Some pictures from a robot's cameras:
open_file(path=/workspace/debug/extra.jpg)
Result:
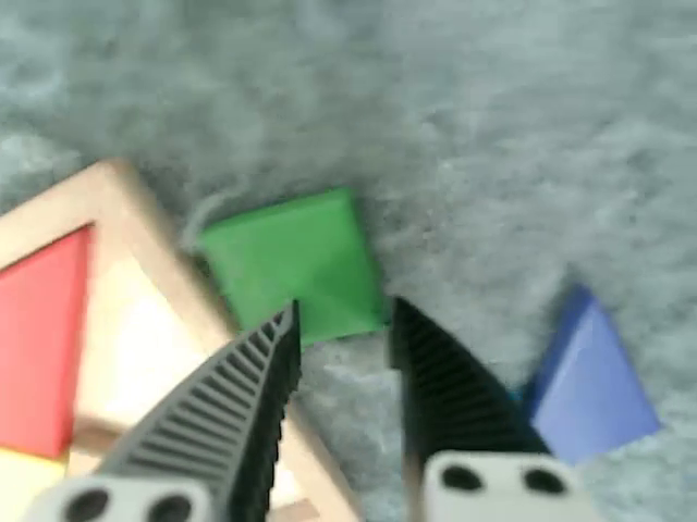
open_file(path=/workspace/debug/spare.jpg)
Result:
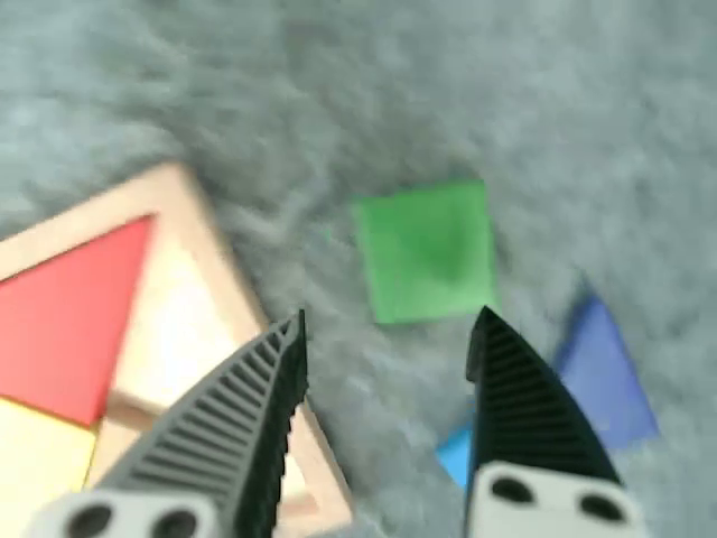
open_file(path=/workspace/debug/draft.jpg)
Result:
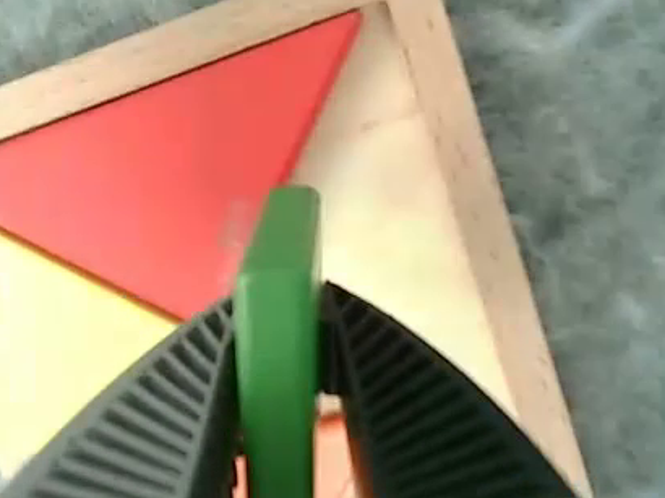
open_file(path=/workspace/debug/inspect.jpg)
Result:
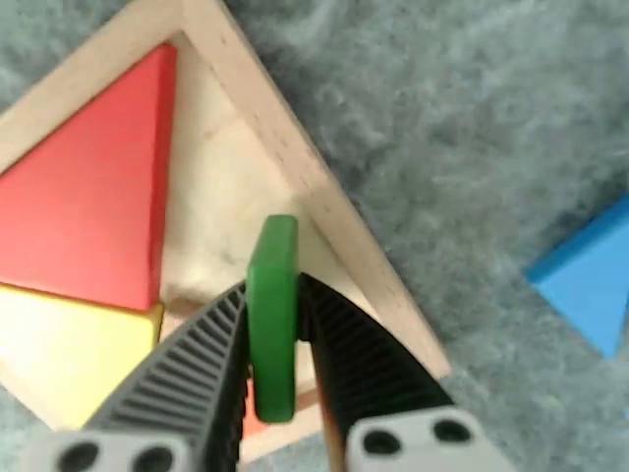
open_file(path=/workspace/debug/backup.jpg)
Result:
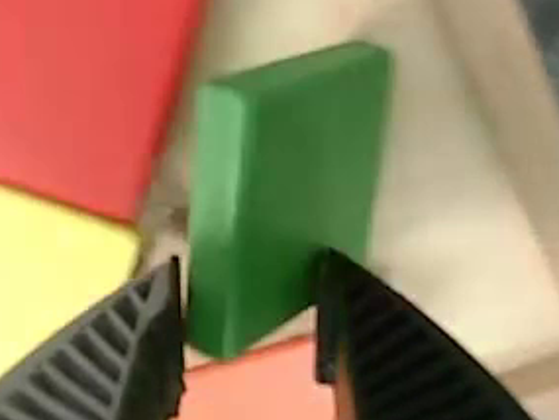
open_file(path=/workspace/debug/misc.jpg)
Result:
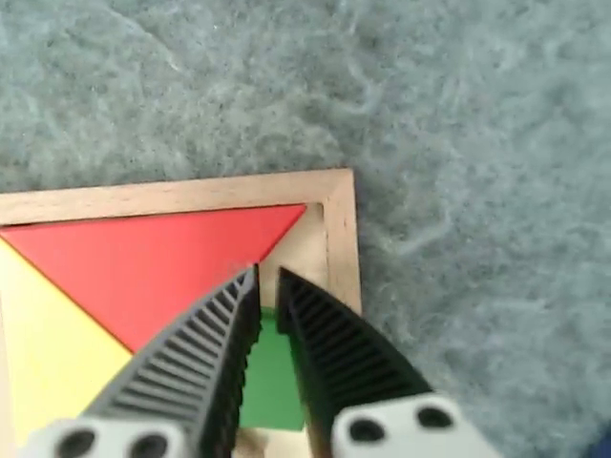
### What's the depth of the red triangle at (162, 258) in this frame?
13.2 cm

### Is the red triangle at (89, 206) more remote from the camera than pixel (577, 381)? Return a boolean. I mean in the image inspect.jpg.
False

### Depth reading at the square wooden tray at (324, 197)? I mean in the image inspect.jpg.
10.9 cm

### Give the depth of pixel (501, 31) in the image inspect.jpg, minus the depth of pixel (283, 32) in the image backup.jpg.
-2.5 cm

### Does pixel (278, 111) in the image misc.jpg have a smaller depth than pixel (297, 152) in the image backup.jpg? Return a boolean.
False

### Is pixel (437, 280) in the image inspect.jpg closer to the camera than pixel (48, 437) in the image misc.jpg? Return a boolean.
False

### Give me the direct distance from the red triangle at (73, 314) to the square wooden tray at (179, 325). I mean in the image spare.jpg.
2.9 cm

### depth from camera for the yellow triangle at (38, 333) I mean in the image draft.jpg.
15.4 cm

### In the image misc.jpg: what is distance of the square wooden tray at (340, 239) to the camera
13.1 cm

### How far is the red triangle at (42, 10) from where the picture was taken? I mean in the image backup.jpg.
12.0 cm

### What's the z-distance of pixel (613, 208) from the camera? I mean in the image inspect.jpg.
11.3 cm

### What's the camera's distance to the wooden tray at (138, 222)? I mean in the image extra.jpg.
10.7 cm

